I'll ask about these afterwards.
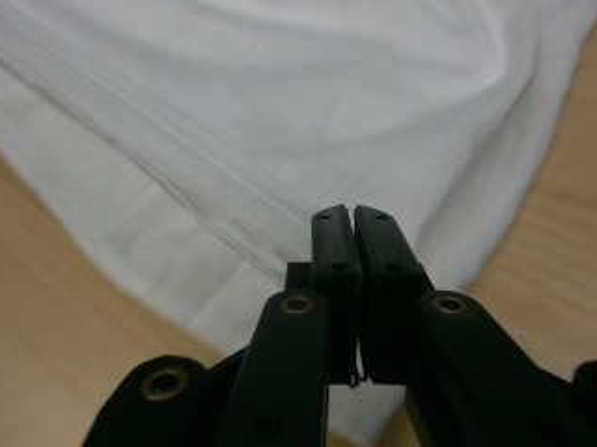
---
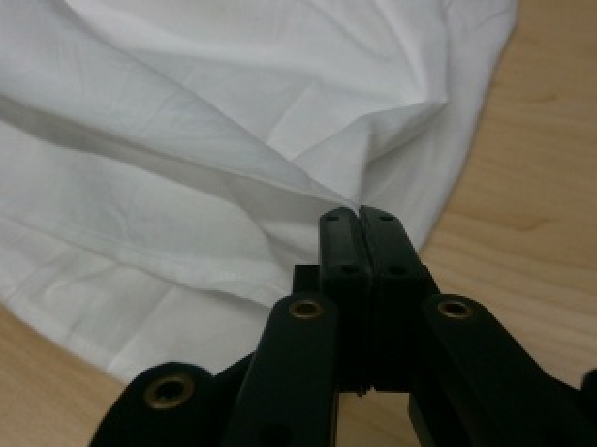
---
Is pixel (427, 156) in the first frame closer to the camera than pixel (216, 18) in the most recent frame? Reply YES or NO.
YES

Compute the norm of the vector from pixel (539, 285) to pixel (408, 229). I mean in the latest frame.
61 millimetres

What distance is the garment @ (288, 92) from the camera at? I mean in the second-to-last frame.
243 millimetres

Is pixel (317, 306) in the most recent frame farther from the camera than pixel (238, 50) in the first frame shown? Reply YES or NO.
NO

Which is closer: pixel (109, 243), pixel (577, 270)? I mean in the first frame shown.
pixel (577, 270)

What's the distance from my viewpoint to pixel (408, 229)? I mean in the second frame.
195 millimetres

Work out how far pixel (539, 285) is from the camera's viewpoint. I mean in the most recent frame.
177 millimetres

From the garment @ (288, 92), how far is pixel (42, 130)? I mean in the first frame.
148 millimetres

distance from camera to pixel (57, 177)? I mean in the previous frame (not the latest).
217 millimetres

